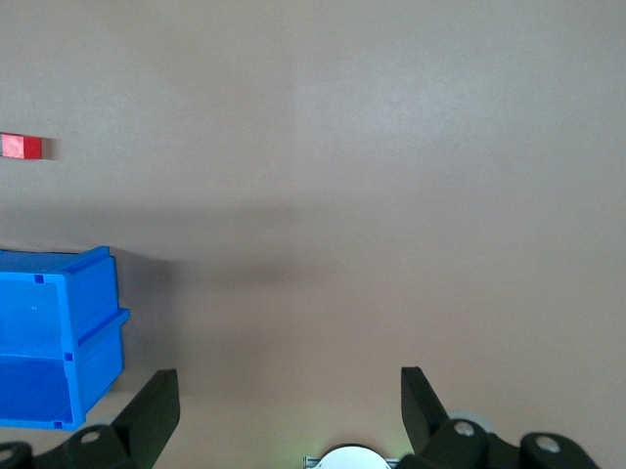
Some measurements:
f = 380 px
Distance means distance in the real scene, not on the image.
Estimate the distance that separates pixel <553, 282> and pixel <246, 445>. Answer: 0.626 metres.
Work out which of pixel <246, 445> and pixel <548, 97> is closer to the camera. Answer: Pixel <548, 97>.
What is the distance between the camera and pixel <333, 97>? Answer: 0.575 metres.
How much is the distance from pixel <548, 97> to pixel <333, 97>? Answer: 0.320 metres.
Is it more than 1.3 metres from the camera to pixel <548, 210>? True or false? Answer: False.
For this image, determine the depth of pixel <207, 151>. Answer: 0.604 metres.
